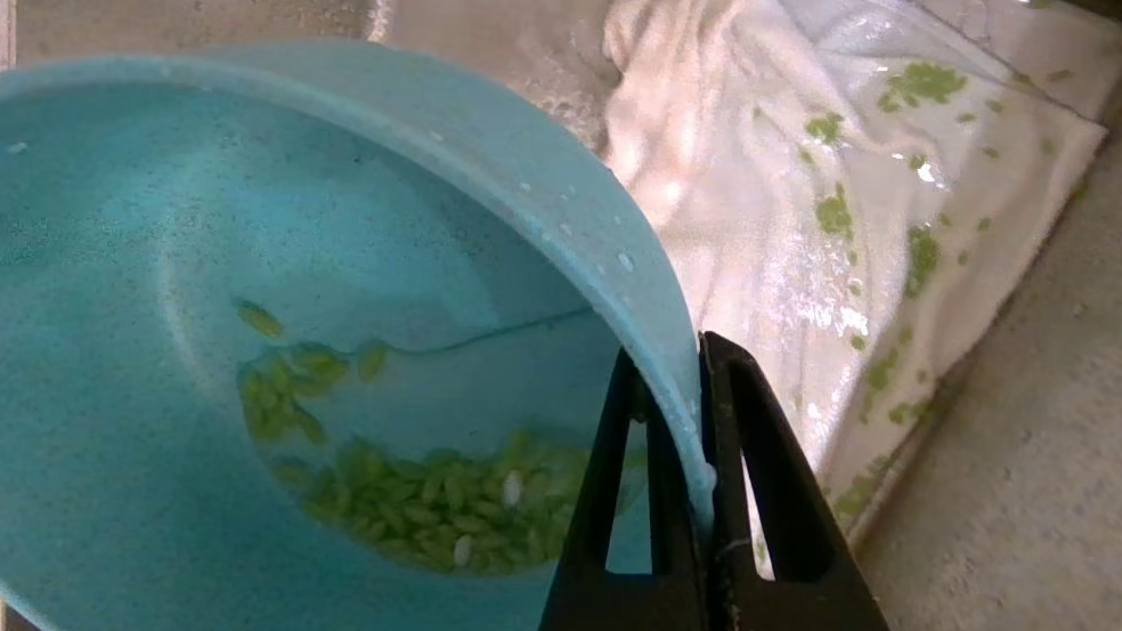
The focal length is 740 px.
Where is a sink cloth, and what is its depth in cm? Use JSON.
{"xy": [848, 168], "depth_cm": 38.0}
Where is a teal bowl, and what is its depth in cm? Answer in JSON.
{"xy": [205, 575], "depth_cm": 15.4}
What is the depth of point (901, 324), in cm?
40.1
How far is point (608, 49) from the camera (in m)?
0.380
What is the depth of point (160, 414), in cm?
15.3
